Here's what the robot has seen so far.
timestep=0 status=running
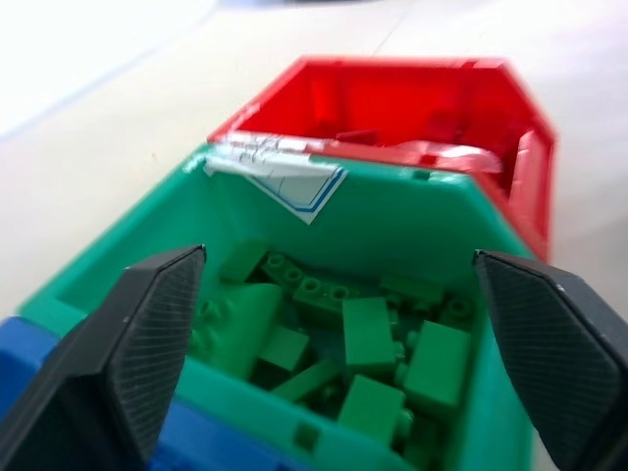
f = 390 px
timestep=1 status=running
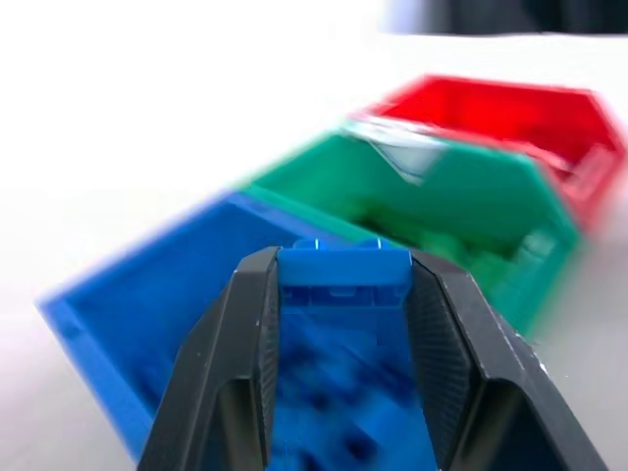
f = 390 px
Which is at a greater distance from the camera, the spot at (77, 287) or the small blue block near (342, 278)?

The spot at (77, 287).

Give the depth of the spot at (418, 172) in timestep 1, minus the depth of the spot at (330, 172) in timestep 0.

89 mm.

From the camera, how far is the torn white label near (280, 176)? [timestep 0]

Approximately 193 mm.

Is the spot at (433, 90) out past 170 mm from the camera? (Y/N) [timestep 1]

Y.

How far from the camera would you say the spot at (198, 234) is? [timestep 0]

Approximately 207 mm.

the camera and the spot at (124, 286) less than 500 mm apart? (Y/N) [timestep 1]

Y.

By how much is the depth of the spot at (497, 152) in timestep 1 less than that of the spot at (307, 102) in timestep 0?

56 mm.

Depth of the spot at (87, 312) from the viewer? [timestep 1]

Approximately 189 mm.

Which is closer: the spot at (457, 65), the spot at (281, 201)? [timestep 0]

The spot at (281, 201).

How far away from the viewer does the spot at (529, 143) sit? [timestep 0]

Approximately 219 mm.

